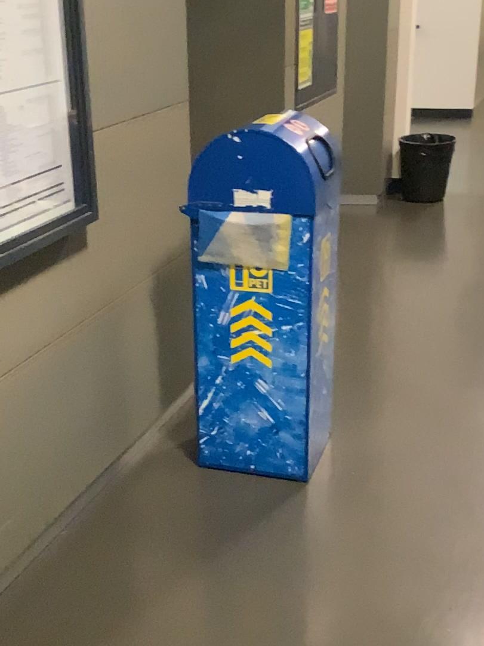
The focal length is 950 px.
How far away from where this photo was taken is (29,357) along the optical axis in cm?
246

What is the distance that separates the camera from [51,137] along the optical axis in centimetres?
244

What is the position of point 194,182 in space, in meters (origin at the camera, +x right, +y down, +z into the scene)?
(-0.14, -0.40, 2.74)

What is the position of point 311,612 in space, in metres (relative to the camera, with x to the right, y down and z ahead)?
(0.17, 0.72, 2.35)

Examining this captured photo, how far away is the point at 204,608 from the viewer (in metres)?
2.37

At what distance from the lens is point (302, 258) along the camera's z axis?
112 inches

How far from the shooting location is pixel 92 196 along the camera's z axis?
8.70 feet

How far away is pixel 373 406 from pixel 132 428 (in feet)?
2.98

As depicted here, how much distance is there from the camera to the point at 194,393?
3.08m

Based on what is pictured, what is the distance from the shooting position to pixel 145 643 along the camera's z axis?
2.23 metres

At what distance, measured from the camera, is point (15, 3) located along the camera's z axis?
2.21 metres

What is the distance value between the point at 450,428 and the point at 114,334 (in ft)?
3.96

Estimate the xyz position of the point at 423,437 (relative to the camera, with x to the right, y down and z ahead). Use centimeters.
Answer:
(61, 39, 324)

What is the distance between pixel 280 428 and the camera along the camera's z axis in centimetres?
295
